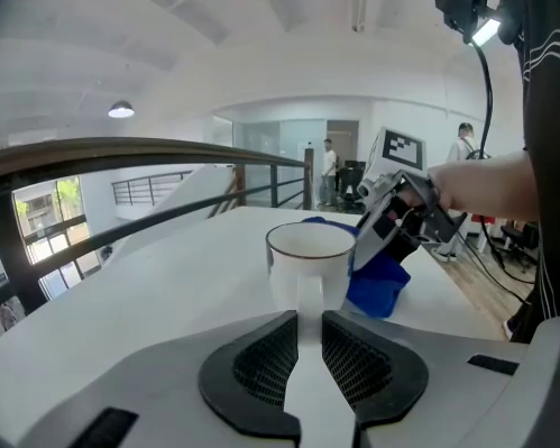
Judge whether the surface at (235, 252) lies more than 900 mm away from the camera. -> no
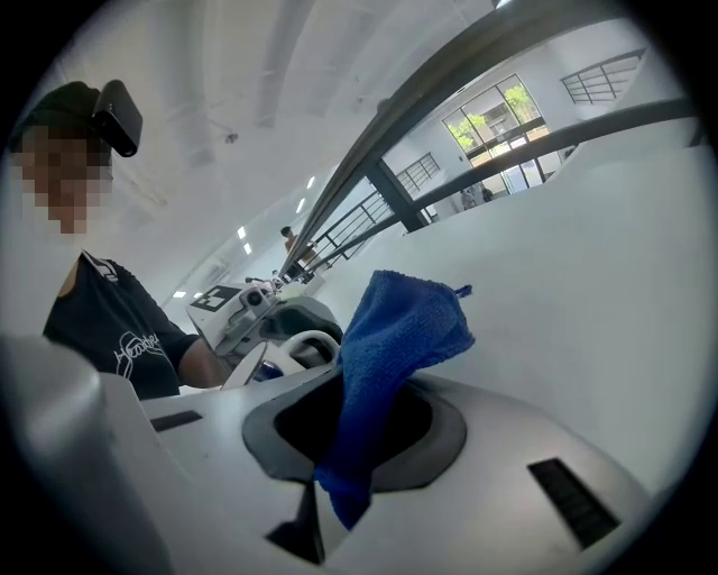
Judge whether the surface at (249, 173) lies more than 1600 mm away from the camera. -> yes
